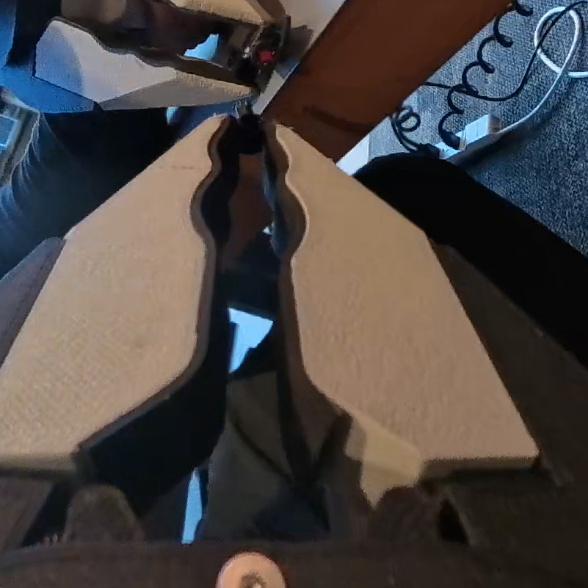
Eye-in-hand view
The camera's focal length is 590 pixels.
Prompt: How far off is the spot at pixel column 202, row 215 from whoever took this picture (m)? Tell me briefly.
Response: Depth: 0.10 metres.

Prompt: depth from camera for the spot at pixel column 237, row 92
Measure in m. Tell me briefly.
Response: 0.17 metres, roughly.

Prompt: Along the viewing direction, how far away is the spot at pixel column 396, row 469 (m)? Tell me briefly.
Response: Depth: 0.07 metres.

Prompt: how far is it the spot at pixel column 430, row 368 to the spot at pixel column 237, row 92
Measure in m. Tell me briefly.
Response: Just about 0.12 metres.

